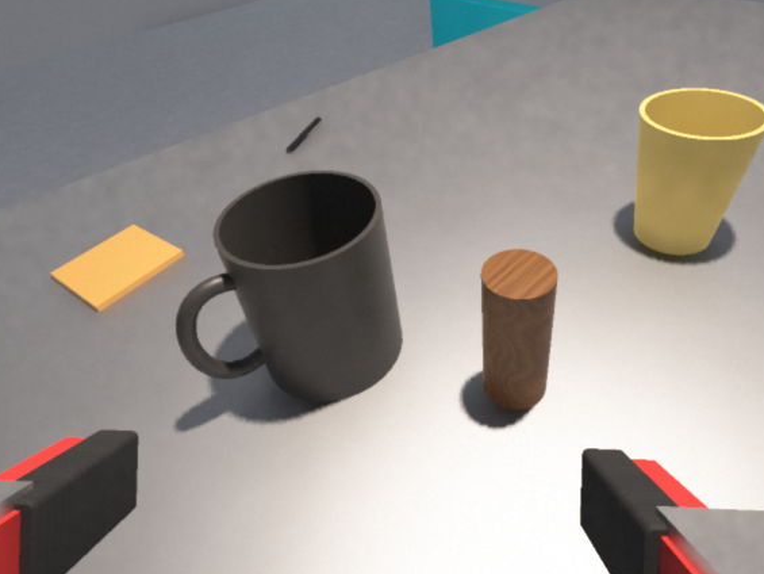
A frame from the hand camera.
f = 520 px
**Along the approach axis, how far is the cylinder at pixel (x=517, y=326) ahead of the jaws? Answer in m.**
0.141

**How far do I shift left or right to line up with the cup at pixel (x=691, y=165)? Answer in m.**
right 0.183

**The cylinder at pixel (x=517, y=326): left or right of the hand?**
right

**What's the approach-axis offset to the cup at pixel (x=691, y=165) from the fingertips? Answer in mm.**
217

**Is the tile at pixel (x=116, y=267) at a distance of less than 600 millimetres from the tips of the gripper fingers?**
yes

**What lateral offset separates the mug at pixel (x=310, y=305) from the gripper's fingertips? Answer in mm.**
left 39

